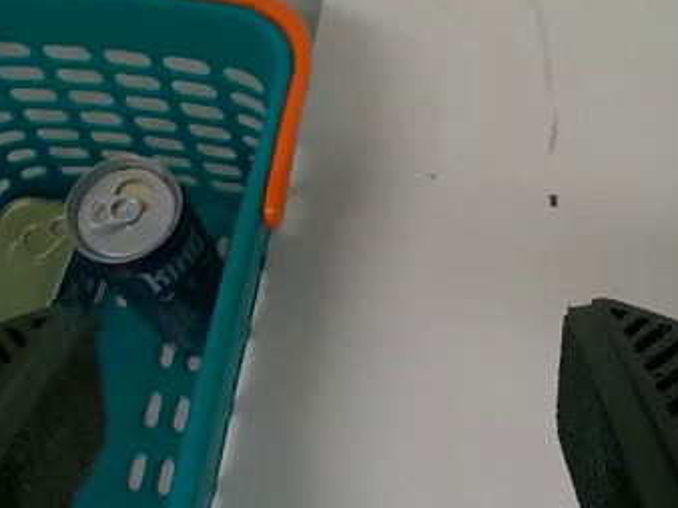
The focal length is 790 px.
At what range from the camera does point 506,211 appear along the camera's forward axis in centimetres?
36.4

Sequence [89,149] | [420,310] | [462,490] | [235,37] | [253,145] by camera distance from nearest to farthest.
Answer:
[462,490], [420,310], [235,37], [253,145], [89,149]

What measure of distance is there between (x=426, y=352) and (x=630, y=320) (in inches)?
9.29

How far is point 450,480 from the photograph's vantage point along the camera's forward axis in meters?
0.320

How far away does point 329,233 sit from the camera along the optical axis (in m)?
0.368

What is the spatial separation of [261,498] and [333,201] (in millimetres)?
138

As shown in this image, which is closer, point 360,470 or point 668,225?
point 360,470

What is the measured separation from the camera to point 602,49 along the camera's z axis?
395mm

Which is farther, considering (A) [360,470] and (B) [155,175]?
(B) [155,175]

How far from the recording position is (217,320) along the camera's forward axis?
29.1 cm

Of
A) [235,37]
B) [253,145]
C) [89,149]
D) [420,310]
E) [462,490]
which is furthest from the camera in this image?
[89,149]

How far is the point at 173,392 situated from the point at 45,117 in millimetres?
185

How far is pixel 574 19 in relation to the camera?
0.404 metres

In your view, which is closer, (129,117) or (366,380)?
(366,380)

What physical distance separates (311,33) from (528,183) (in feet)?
0.948

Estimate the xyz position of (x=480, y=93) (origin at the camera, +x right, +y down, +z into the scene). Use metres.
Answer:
(0.072, -0.081, 0.391)

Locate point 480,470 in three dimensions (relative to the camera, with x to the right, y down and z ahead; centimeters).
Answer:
(5.9, 8.9, 32.0)

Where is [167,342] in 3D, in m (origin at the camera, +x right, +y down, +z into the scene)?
(-0.104, 0.054, 0.487)

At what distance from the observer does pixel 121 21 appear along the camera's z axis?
40.0cm

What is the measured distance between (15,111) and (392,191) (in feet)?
0.819

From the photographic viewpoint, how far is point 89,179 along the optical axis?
1.229 feet

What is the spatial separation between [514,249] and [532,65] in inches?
4.07

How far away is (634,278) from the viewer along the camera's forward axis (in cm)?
34.6
